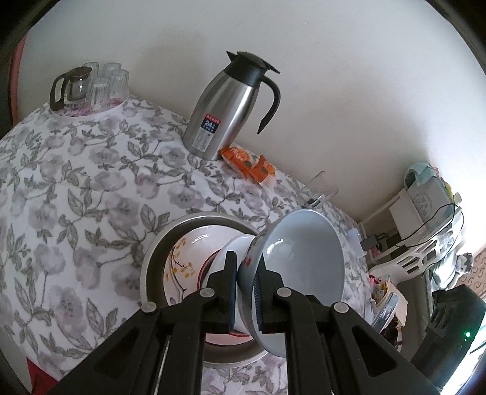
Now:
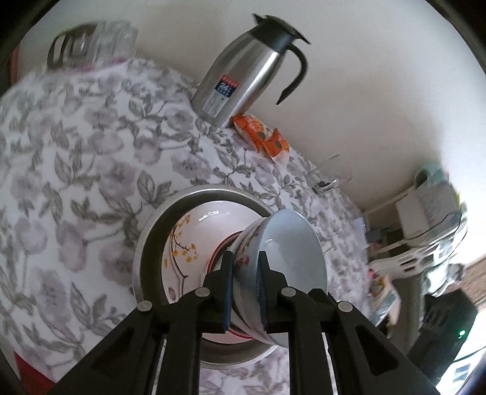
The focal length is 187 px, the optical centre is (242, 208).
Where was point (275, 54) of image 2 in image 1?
[249, 88]
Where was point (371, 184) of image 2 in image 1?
[362, 194]
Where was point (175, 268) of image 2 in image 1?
[175, 282]
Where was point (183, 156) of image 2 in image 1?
[178, 189]
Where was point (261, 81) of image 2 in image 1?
[241, 115]
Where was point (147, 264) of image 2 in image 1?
[152, 278]
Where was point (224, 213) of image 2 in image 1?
[214, 235]
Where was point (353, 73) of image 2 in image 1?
[327, 91]
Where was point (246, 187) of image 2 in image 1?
[236, 212]
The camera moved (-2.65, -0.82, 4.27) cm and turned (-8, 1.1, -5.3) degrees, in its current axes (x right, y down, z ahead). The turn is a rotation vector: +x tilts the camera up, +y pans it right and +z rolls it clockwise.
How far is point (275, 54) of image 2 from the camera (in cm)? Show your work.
Match in image 1: (249, 88)
Lens distortion: too large to triangulate
Estimated depth ≈ 25.4 cm
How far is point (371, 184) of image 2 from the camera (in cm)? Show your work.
Match in image 1: (362, 194)
Lens distortion: too large to triangulate
Estimated depth ≈ 63.2 cm
